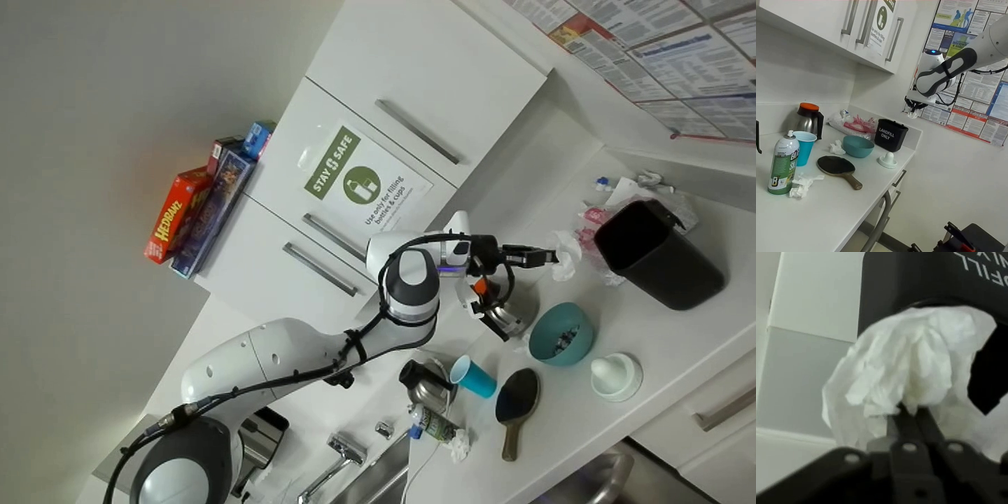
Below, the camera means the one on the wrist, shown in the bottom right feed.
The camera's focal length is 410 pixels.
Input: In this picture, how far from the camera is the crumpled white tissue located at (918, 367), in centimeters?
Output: 16.1 centimeters
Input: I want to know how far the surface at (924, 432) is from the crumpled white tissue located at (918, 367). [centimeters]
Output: 2.9 centimeters
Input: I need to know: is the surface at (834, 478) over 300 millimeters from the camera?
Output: No
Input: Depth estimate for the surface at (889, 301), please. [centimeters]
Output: 29.8 centimeters
